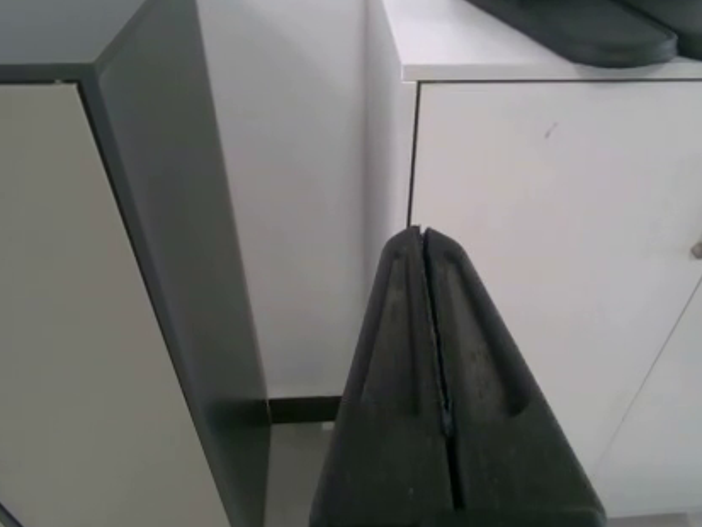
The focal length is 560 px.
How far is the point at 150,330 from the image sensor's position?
432mm

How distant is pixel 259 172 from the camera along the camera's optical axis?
62.8 centimetres

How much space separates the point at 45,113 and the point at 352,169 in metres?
0.359

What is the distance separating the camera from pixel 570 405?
544mm

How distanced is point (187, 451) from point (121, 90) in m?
0.365

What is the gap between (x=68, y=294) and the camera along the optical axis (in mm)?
402

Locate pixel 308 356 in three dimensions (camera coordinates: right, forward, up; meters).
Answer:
(-0.065, 0.871, -0.145)

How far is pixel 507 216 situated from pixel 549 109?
8.0 cm

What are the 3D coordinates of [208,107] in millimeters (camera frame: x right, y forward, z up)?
(-136, 542, 149)

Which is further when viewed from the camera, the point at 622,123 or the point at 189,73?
the point at 189,73

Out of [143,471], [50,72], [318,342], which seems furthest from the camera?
[318,342]

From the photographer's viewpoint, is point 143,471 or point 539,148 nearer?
point 539,148

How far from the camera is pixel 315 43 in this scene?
1.736 ft

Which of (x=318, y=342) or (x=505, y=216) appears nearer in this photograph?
(x=505, y=216)

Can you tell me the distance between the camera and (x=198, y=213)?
50.4 centimetres

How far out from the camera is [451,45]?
1.051 feet

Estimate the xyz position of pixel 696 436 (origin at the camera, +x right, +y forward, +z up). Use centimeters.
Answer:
(39.4, 60.6, -19.7)

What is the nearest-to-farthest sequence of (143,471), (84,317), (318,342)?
(84,317) → (143,471) → (318,342)

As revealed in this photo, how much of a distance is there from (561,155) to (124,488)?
548mm

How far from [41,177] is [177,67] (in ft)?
0.515

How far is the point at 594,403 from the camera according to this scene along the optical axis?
544 mm

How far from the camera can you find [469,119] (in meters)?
0.325

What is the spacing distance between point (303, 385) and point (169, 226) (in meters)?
0.549
